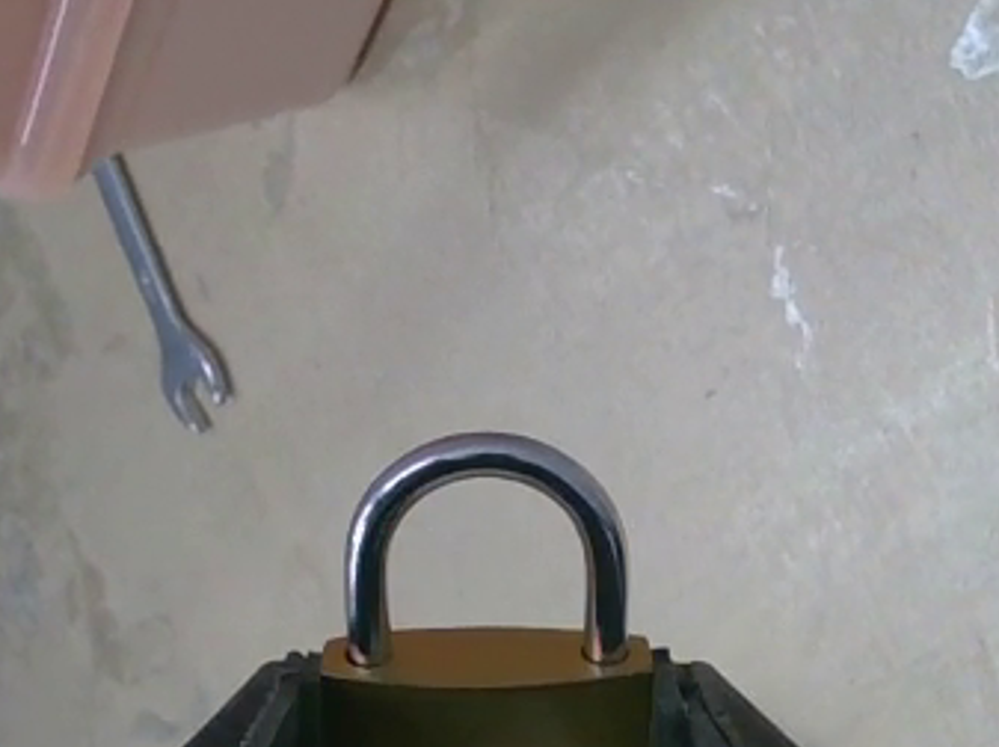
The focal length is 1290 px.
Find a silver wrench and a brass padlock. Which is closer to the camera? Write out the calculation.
Silver wrench: at (188, 360), depth ≈ 47.8 cm
Brass padlock: at (484, 718), depth ≈ 13.9 cm
Depths: 13.9 < 47.8
Answer: brass padlock
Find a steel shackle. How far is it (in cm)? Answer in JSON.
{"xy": [457, 457], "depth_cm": 13.7}
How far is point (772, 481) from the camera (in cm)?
33.1
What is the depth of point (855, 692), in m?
0.330
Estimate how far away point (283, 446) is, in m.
0.461
